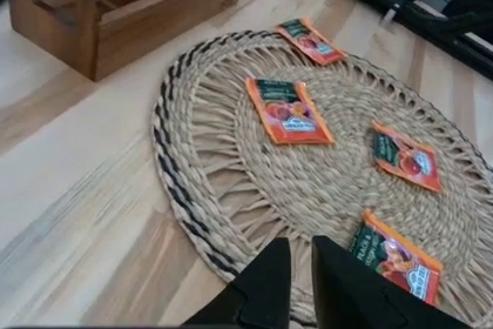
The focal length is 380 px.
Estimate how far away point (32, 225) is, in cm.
20.4
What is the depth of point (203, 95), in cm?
31.9
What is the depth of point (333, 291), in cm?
8.0
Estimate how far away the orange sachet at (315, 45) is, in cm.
46.6
